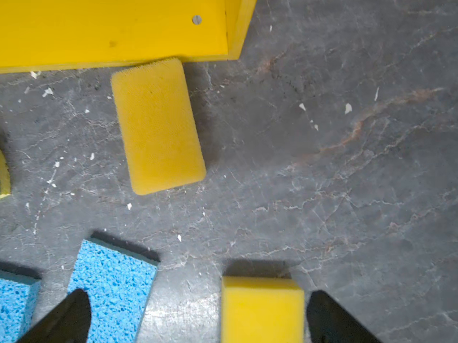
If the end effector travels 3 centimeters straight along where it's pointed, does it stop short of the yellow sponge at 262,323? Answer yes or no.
Yes

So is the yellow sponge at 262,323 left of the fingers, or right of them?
Right

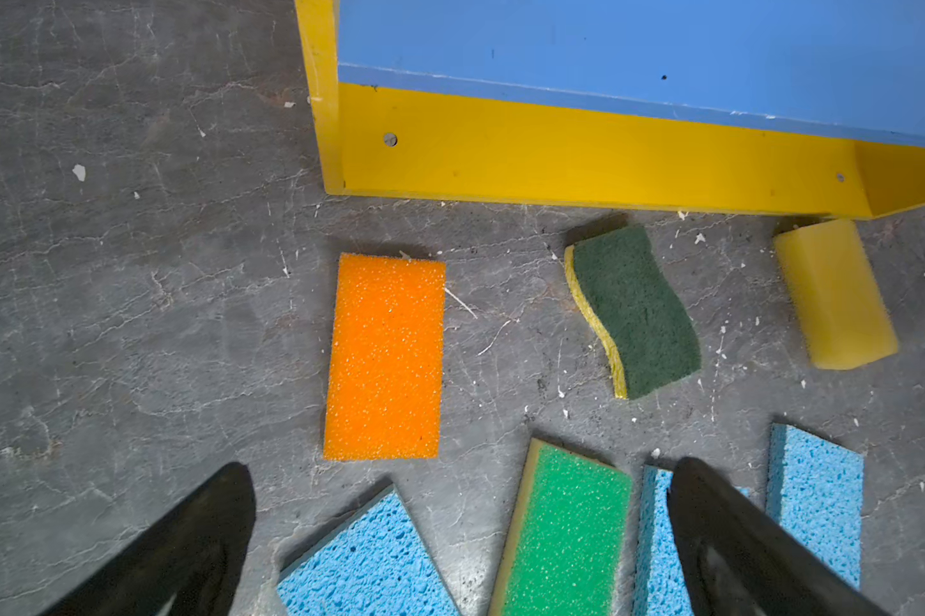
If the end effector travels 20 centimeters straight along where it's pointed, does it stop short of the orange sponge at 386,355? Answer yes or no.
No

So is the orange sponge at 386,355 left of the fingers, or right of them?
Left

